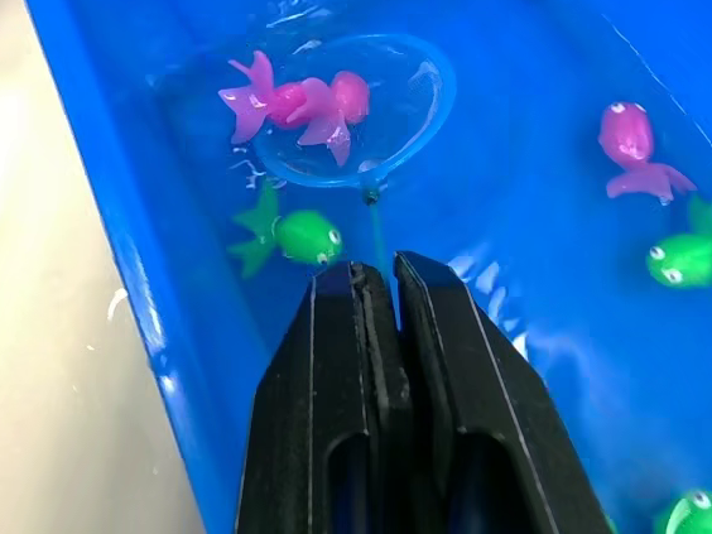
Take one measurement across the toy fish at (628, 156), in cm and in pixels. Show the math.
Real size ≈ 3.2 cm
Edges: (602, 116), (654, 195)
Size in pixels = √((654 − 602)² + (195 − 116)²) = 95 px
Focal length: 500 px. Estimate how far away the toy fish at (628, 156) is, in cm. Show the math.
Distance from the camera = focal length × real size / size in pixels = 500 × 3.2 / 95 = 16.8 cm
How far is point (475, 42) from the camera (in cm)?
19.5
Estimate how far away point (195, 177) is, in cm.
17.8
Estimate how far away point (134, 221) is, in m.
0.12
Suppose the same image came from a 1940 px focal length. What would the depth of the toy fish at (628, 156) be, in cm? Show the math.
Distance from the camera = focal length × real size / size in pixels = 1940 × 3.2 / 95 = 65.3 cm
